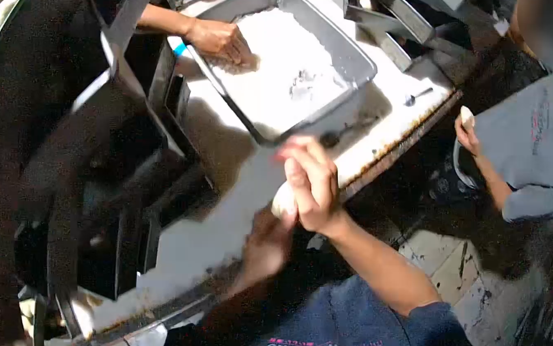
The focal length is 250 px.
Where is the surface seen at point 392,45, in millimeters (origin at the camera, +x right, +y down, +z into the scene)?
(337, -356, 599)

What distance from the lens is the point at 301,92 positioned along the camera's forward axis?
1.942ft

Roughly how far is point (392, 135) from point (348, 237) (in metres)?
0.372

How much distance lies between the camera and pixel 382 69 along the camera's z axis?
623mm

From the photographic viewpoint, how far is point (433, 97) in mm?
604

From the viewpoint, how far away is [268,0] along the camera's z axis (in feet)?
1.951

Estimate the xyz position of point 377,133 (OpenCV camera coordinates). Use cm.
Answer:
(25.2, -9.7, 59.0)

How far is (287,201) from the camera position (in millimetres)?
301

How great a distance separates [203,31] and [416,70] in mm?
583

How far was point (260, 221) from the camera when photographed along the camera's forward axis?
31.5cm

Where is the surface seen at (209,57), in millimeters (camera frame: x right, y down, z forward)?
(-155, -271, 534)

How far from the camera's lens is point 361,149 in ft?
1.904

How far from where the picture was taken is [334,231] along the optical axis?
0.324 meters

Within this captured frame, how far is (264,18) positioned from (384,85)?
37.1cm

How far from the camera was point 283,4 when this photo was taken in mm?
577
